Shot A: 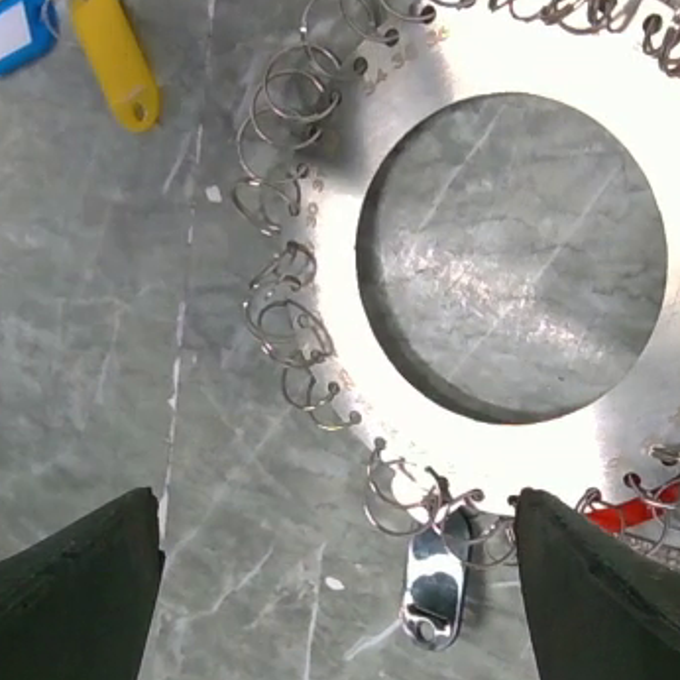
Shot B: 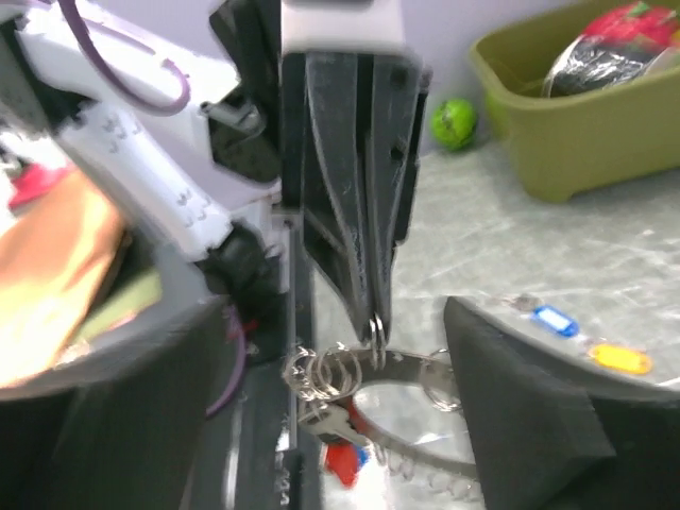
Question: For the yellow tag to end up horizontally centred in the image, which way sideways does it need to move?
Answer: left

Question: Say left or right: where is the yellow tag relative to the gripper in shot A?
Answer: left

